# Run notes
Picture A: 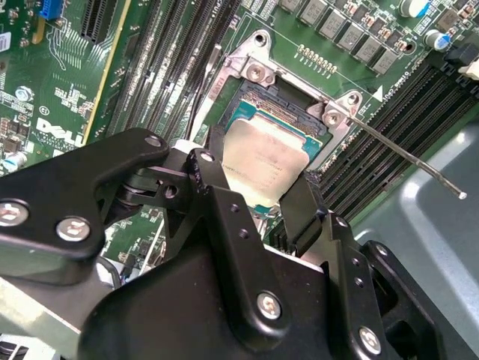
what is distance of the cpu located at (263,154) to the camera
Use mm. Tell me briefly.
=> 143 mm, roughly.
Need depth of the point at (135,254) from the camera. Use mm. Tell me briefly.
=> About 224 mm.
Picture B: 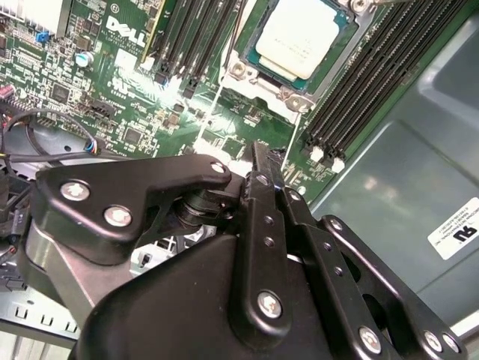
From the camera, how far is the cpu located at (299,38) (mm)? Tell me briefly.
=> Looks like 188 mm.
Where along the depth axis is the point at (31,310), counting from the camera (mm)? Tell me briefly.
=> Around 224 mm.
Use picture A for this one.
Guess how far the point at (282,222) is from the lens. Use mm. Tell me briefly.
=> It's about 201 mm away.
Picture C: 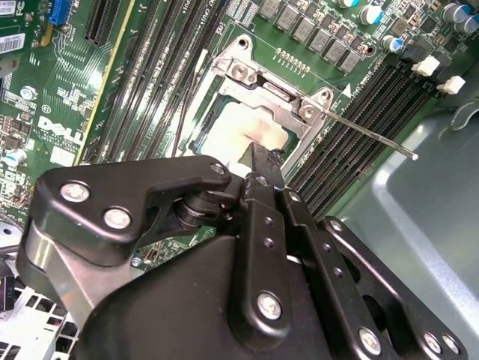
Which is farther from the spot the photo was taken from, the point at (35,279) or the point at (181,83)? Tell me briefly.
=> That would be the point at (181,83).
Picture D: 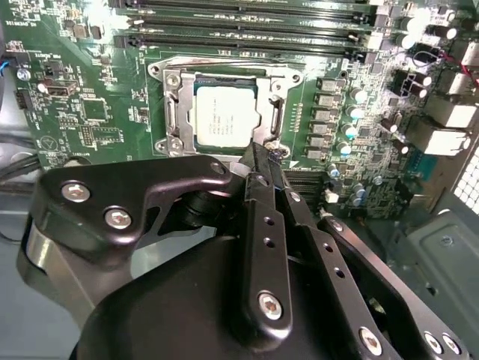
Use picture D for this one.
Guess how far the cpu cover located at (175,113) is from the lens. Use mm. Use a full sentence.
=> The camera is 205 mm from the cpu cover located at (175,113).
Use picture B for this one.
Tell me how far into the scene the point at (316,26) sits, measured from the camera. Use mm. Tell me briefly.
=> I'd say 185 mm.
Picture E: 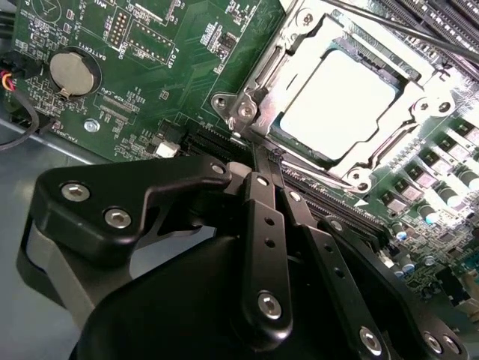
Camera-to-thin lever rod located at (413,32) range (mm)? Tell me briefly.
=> 123 mm.
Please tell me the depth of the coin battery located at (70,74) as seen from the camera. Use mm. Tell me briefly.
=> Its depth is about 136 mm.
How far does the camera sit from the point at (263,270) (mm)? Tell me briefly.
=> Depth: 72 mm.
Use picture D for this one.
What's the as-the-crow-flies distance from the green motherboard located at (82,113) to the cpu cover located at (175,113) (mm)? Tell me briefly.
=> Estimated: 68 mm.
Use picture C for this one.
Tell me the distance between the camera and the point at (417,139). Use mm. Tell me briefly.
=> The point at (417,139) sits about 187 mm away.
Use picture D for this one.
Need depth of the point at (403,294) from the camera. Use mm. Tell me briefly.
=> I'd estimate 90 mm.
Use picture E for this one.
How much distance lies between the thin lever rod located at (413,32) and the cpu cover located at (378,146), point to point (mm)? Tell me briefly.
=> Estimated: 53 mm.
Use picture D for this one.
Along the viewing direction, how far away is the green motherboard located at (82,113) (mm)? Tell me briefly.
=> I'd say 210 mm.
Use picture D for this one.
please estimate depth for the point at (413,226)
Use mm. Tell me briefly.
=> About 223 mm from the camera.
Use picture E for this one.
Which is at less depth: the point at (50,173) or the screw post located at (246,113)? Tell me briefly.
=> I'd say the point at (50,173).
